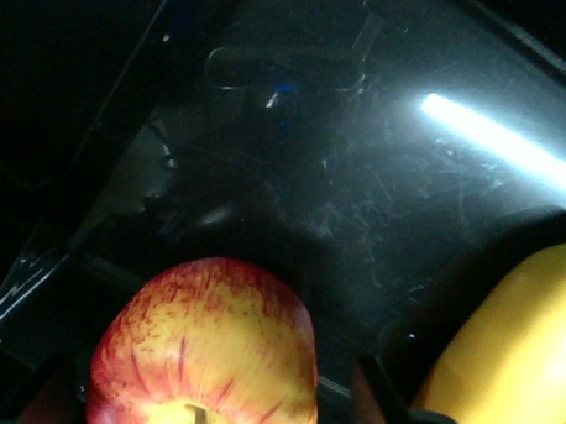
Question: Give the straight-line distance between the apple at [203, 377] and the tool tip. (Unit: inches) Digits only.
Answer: 1.8

